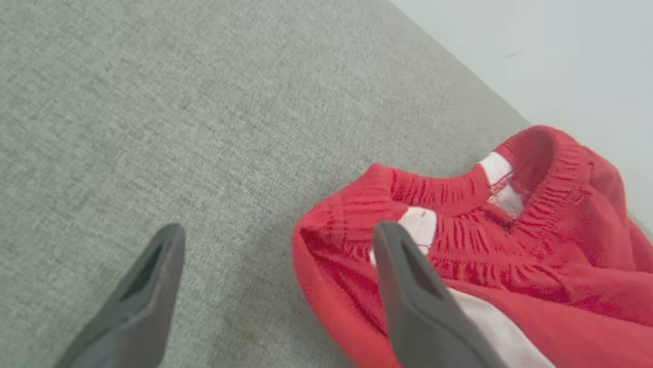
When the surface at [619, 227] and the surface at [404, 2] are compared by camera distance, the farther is the surface at [404, 2].
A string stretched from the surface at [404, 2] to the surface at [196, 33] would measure 45cm.
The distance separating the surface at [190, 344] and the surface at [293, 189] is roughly 7cm.
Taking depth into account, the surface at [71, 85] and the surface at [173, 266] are 9cm apart.
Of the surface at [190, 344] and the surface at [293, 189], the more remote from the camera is the surface at [293, 189].
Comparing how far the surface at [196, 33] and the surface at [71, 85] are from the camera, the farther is the surface at [196, 33].
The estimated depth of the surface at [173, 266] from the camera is 9cm.
